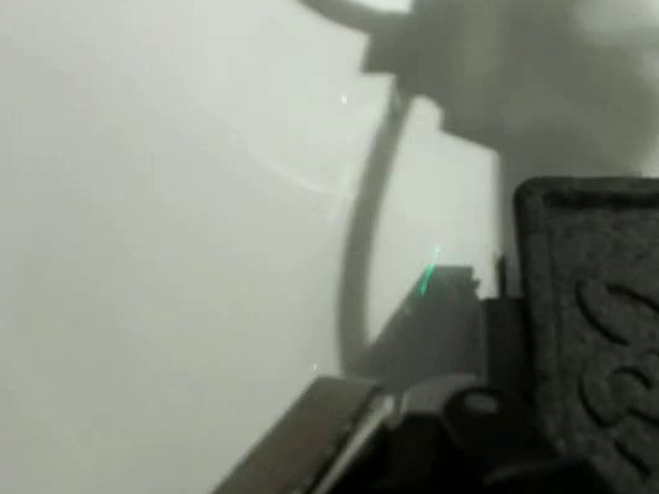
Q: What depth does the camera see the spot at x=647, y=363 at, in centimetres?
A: 14.4
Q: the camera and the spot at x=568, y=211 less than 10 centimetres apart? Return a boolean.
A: false
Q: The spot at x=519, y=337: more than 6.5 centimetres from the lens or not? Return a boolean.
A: true
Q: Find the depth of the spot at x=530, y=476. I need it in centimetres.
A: 9.7
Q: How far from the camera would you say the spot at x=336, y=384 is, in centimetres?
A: 12.4
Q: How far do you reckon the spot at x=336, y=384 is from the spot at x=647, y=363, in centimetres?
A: 5.5
